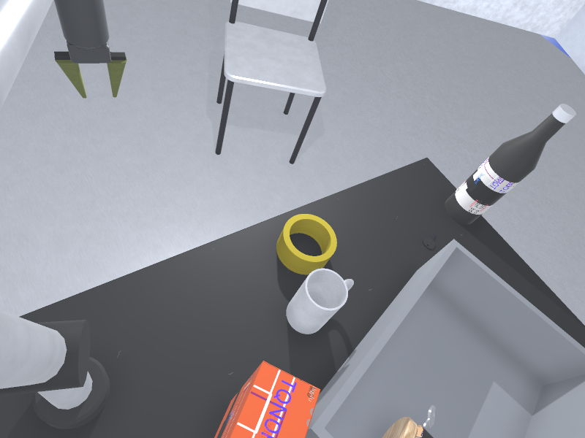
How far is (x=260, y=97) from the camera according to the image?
88.18 inches

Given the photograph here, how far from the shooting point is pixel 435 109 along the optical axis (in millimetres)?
2703

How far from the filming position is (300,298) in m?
0.57

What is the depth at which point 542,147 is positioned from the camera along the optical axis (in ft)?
2.31

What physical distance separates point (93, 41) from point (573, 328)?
39.23 inches

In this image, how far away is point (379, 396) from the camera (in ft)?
1.94

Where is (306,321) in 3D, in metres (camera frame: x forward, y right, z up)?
(0.582, 0.020, -0.155)

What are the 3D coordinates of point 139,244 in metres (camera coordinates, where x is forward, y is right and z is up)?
(1.517, -0.602, -0.102)

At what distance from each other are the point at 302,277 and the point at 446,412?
31.1cm

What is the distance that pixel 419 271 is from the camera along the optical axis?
70.8 cm

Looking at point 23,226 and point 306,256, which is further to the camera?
point 23,226

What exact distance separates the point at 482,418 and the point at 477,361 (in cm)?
9.2

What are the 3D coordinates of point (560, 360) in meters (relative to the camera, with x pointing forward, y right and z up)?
(0.635, 0.441, -0.234)

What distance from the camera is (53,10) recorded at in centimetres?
216.4

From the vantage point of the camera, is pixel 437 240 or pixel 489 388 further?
pixel 437 240

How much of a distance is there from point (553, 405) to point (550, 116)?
0.48 meters

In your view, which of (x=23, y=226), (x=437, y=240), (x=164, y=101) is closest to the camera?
(x=437, y=240)

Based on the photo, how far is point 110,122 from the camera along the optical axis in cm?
182.5

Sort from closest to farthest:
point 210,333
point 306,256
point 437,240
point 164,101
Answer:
1. point 210,333
2. point 306,256
3. point 437,240
4. point 164,101

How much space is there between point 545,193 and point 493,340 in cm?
222.2

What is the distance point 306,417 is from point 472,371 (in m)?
0.43

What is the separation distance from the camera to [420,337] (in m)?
0.67

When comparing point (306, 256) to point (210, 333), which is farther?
point (306, 256)
